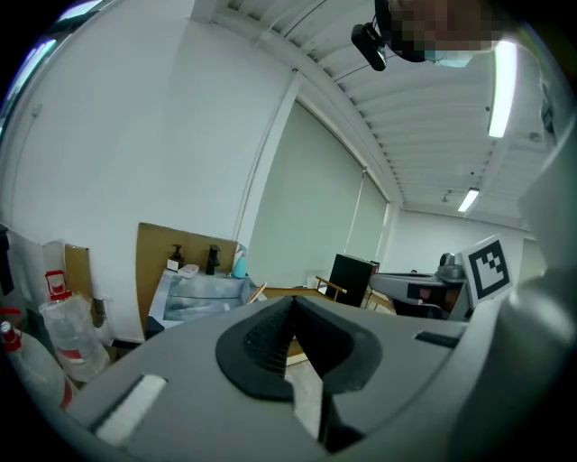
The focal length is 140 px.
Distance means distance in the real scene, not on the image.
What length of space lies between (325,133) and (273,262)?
169.4 cm

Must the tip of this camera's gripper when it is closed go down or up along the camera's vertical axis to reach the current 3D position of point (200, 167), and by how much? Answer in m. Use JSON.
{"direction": "up", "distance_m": 0.424}

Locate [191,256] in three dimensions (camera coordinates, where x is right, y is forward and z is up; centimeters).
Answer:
(-58.5, 69.7, -15.9)

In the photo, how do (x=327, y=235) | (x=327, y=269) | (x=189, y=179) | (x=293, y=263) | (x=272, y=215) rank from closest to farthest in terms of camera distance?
(x=189, y=179) → (x=272, y=215) → (x=293, y=263) → (x=327, y=235) → (x=327, y=269)

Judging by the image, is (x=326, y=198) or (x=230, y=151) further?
(x=326, y=198)

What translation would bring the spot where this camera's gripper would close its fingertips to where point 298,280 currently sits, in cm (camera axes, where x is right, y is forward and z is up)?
(10.0, 154.4, -58.0)

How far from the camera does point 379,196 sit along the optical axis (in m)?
3.09

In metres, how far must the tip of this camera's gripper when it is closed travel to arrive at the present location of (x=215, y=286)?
0.76

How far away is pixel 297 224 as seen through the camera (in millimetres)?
1465

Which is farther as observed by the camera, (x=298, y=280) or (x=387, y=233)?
(x=387, y=233)

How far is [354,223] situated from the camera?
235.5 centimetres

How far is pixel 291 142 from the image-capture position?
1213 mm

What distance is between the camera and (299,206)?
1.43m

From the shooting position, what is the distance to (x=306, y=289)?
128.7 cm

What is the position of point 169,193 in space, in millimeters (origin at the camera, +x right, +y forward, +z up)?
(-669, 599, 203)

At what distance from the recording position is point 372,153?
6.668 ft

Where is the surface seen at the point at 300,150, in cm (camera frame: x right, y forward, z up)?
(10.8, 130.1, 83.5)

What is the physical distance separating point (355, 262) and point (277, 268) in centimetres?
81.5

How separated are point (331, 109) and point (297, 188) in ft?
3.56

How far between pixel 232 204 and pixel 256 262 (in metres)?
0.61

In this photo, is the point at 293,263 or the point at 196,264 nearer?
the point at 196,264

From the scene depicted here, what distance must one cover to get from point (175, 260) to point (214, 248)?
21.5 centimetres

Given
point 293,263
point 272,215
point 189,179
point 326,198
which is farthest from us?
point 326,198

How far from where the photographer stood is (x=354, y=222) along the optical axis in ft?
7.71

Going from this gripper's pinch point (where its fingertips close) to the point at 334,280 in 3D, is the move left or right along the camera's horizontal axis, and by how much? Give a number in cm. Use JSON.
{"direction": "right", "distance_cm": 48.3}

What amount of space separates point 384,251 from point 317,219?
3412mm

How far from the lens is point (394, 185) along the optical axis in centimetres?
310.2
